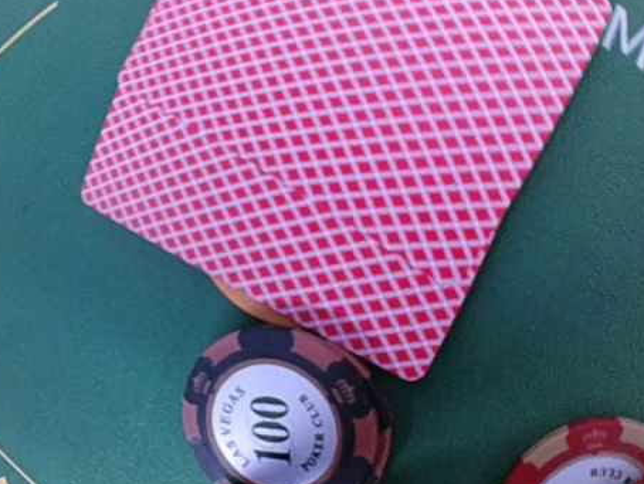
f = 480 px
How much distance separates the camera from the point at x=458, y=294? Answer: 3.2 in.
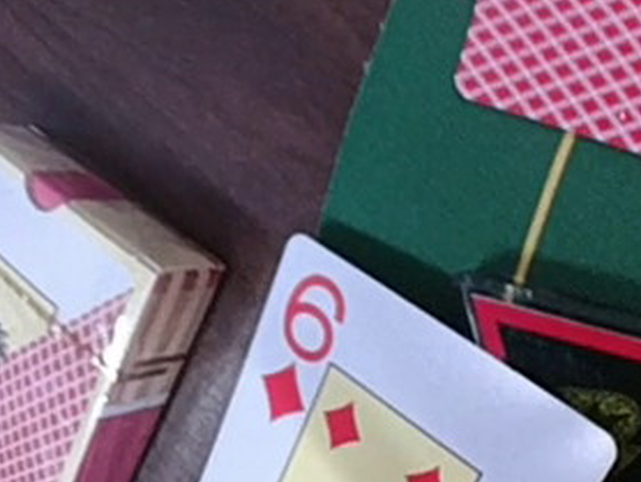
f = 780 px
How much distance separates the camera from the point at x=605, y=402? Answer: 4.0 in.
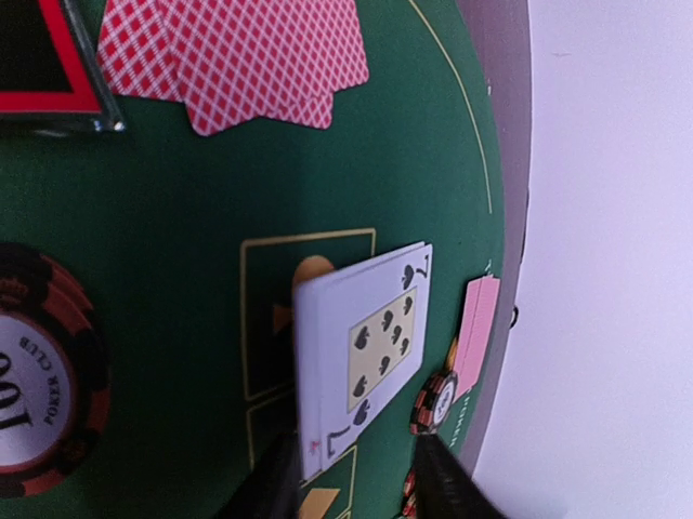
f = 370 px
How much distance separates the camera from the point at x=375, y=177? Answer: 4.7 in.
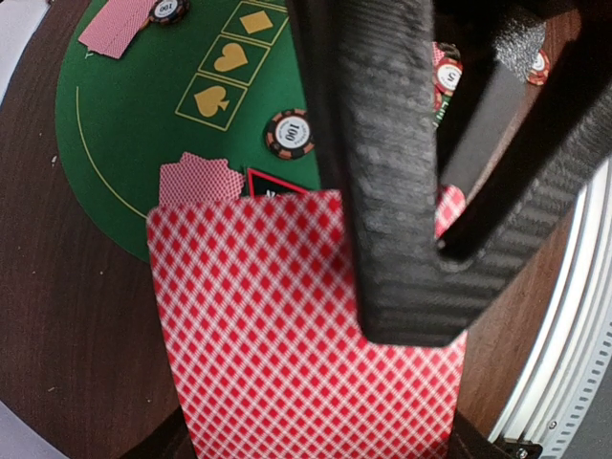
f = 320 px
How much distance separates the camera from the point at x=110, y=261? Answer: 10.3 in.
